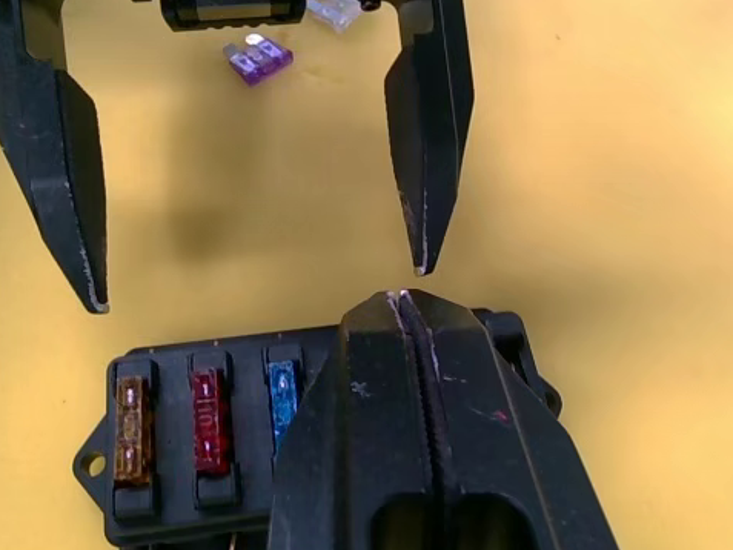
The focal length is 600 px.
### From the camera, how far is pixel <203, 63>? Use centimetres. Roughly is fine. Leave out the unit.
19

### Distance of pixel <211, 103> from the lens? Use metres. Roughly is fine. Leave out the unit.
0.18

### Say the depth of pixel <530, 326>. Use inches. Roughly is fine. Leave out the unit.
6

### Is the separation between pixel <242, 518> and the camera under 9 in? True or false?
true

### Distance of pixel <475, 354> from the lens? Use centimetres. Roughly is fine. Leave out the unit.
7

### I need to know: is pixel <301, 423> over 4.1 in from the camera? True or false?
false

